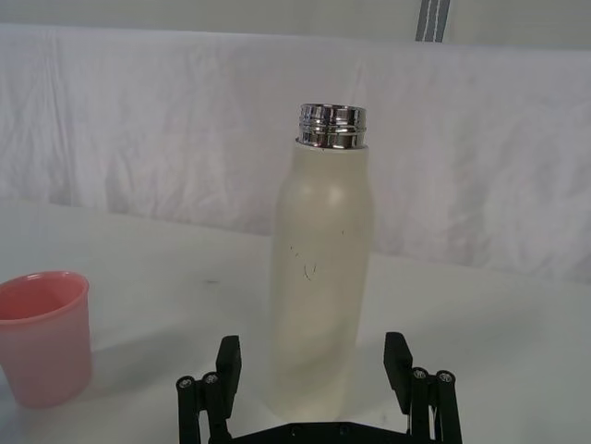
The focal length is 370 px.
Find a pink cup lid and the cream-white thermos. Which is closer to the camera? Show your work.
Pink cup lid: at (41, 335), depth ≈ 24.6 cm
Cream-white thermos: at (319, 277), depth ≈ 21.8 cm
Compare the depths: 21.8 < 24.6
Answer: cream-white thermos
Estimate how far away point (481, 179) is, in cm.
55.5
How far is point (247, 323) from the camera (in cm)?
38.3
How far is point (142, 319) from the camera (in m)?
0.38
